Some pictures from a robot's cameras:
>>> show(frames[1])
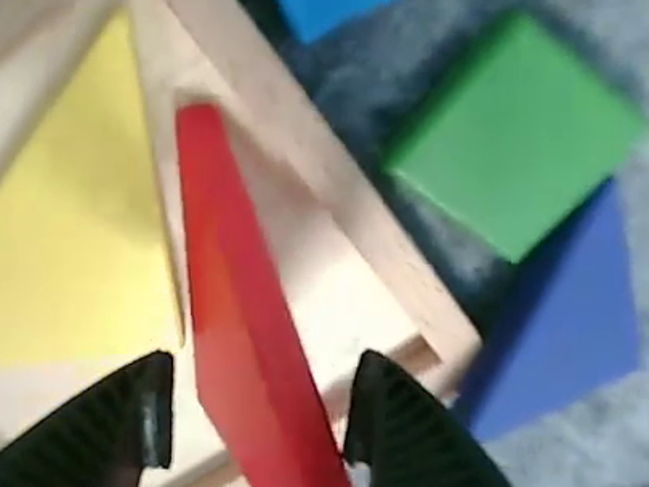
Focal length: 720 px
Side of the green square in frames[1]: right.
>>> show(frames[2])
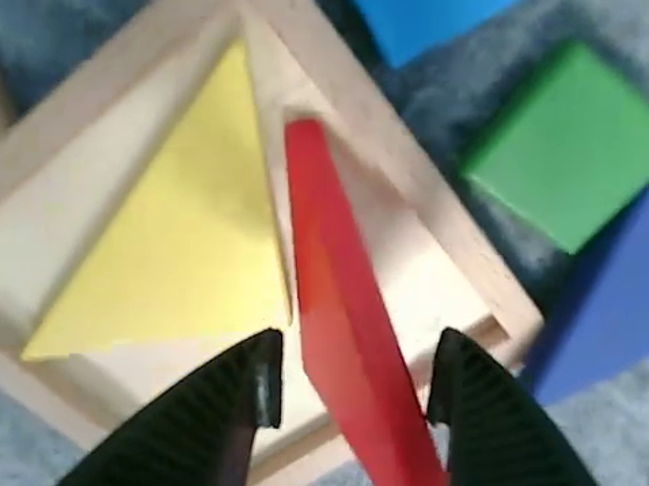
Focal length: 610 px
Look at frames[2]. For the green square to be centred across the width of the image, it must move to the left.
